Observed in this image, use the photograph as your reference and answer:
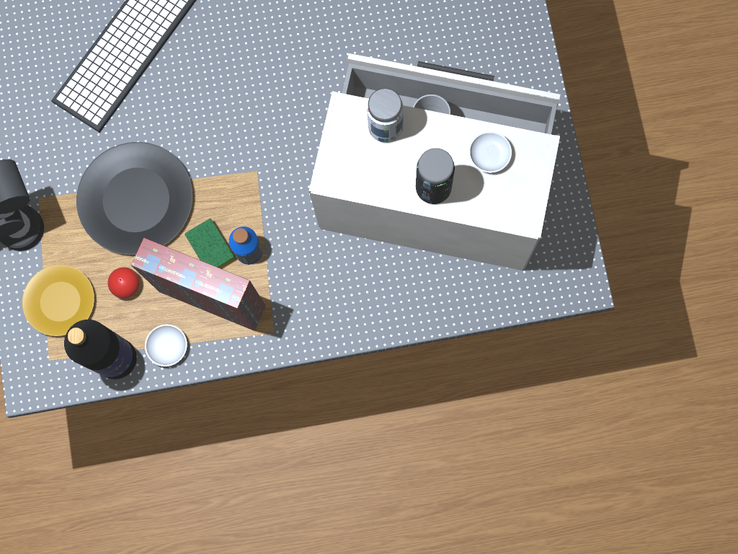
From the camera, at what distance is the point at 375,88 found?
7.817ft

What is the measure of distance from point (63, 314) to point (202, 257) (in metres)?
0.319

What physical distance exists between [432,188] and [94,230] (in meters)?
0.807

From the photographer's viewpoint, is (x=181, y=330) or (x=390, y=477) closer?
(x=181, y=330)

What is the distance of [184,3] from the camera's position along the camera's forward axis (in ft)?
8.487

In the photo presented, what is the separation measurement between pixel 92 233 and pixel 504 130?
90.8cm

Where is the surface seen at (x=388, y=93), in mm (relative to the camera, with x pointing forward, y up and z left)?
(2116, 334, -35)

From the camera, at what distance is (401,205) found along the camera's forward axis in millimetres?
2204

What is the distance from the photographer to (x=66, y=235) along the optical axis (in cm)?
250.2

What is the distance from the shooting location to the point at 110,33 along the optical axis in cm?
258.0

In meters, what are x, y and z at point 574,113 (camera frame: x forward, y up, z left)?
(3.195, 0.449, -0.564)

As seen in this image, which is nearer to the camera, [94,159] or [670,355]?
[94,159]

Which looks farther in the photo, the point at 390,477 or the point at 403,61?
the point at 390,477

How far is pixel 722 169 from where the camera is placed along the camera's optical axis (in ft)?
10.342

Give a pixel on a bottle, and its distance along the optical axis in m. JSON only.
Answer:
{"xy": [99, 349], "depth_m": 2.195}

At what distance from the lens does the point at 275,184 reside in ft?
8.249

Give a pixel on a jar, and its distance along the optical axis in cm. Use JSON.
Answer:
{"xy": [385, 115], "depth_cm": 210.8}

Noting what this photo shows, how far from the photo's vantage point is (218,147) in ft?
8.315

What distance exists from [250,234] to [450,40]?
63.7 cm
